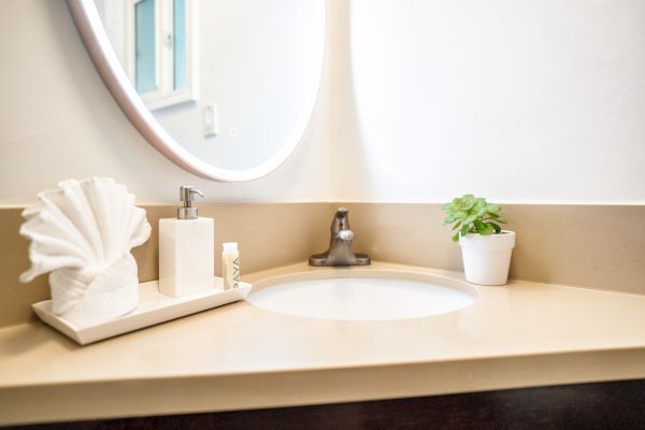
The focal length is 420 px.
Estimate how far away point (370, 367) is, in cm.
51.1
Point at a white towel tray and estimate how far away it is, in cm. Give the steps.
Position in the image: (143, 312)
Edges: (40, 318), (248, 290)
Apparent span = sqrt((248 - 40)**2 + (318 - 290)**2) = 210 px
Physical span ~ 32.3 cm
Distance = focal length * physical span / apparent span = 420 * 32.3 / 210 = 64.6 cm
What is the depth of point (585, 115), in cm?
85.1
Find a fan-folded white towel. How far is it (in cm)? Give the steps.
Position in the image: (86, 248)
Edges: (77, 181), (96, 323)
Apparent span = sqrt((96 - 77)**2 + (323 - 181)**2) = 143 px
Physical span ~ 20.1 cm
Distance = focal length * physical span / apparent span = 420 * 20.1 / 143 = 59.0 cm
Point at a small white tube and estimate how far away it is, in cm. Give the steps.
Position in the image: (230, 264)
Edges: (229, 242), (230, 288)
Apparent span = sqrt((230 - 229)**2 + (288 - 242)**2) = 46 px
Physical span ~ 8.2 cm
Distance = focal length * physical span / apparent span = 420 * 8.2 / 46 = 74.9 cm
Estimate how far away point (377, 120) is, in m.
1.17
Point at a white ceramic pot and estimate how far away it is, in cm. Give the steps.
Position in the image: (487, 257)
Edges: (469, 281), (506, 230)
Apparent span = sqrt((506 - 469)**2 + (281 - 230)**2) = 63 px
Physical span ~ 13.3 cm
Distance = focal length * physical span / apparent span = 420 * 13.3 / 63 = 88.7 cm
